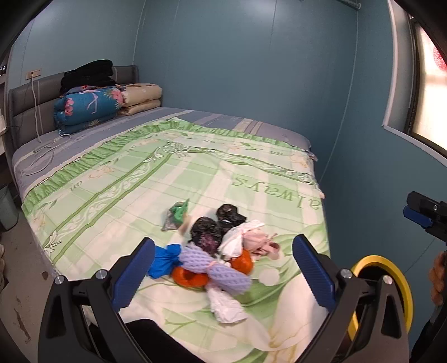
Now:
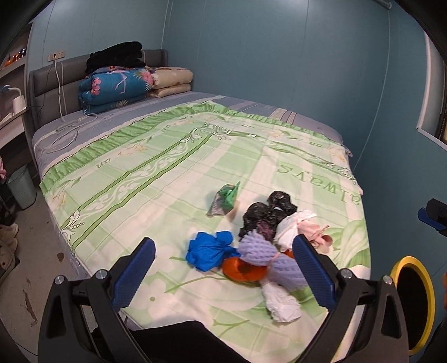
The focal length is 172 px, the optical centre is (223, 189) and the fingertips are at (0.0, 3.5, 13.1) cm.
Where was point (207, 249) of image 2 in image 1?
[157, 259]
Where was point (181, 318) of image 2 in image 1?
[139, 317]
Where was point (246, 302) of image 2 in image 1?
[193, 305]
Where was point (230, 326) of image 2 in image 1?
[180, 326]
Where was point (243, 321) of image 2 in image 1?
[191, 321]
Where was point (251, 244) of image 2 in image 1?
[187, 255]
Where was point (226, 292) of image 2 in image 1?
[175, 296]
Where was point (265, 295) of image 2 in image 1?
[210, 299]
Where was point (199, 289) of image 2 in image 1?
[153, 294]
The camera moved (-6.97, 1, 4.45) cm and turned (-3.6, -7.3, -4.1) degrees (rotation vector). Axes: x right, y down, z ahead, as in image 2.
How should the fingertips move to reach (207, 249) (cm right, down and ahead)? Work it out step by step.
In image 1: (157, 259)
Lens distortion: too large to triangulate
Estimated depth: about 26.8 cm
Right of the camera: about -2.6 cm
Down from the camera: about 9.7 cm
From the fingertips = (right, down, depth) - fingertips = (-2.6, 9.7, 26.8) - (0.0, 3.5, 13.1) = (-2.6, 6.2, 13.7) cm
Is that point where the fingertips would close? no
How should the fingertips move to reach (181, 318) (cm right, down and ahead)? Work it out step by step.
In image 1: (139, 317)
Lens distortion: too large to triangulate
Estimated depth: about 19.4 cm
Right of the camera: about -6.1 cm
Down from the camera: about 18.8 cm
From the fingertips = (right, down, depth) - fingertips = (-6.1, 18.8, 19.4) - (0.0, 3.5, 13.1) = (-6.1, 15.3, 6.3) cm
Is that point where the fingertips would close? no
